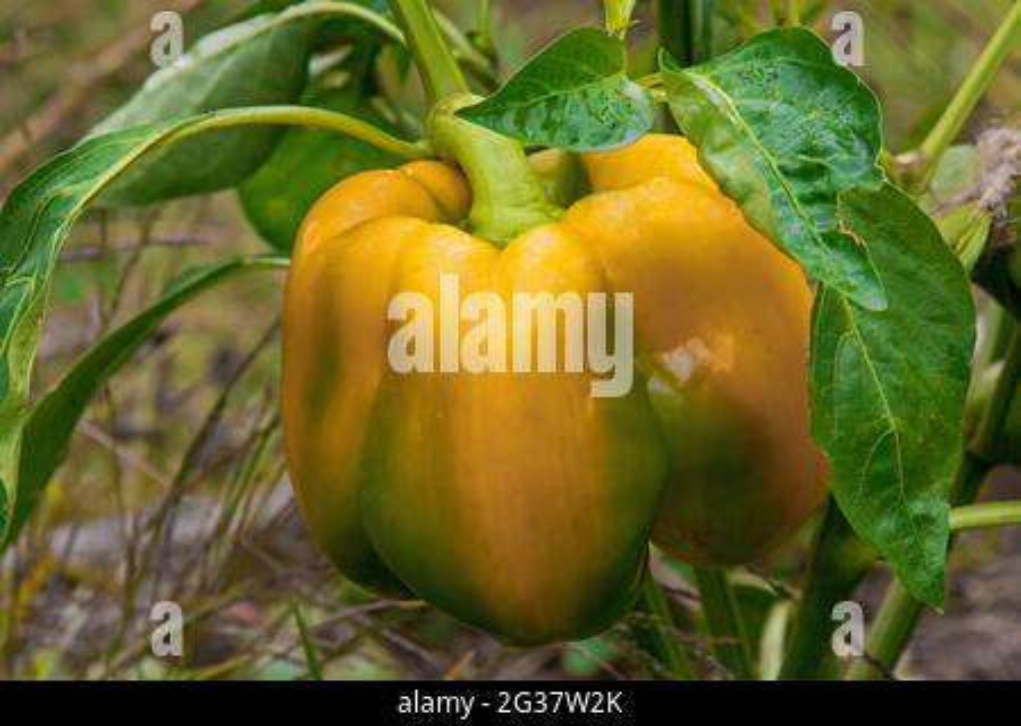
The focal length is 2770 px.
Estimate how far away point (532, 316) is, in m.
0.473
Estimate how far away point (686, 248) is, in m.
0.487
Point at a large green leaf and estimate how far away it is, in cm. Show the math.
Position in the image: (897, 386)
Opposite edges: (892, 187), (915, 595)
Span in the image = √((915 − 892)² + (595 − 187)²) = 409 px
Real span ≈ 6.8 cm
Distance = focal length × real span ÷ span in the image = 2770 × 6.8 ÷ 409 = 46.1 cm
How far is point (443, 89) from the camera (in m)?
0.519
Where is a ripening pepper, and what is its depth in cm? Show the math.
Position in the image: (543, 441)
Opposite edges: (284, 414), (802, 382)
Span in the image = √((802 − 284)² + (414 − 382)²) = 519 px
Real span ≈ 9.1 cm
Distance = focal length × real span ÷ span in the image = 2770 × 9.1 ÷ 519 = 48.6 cm
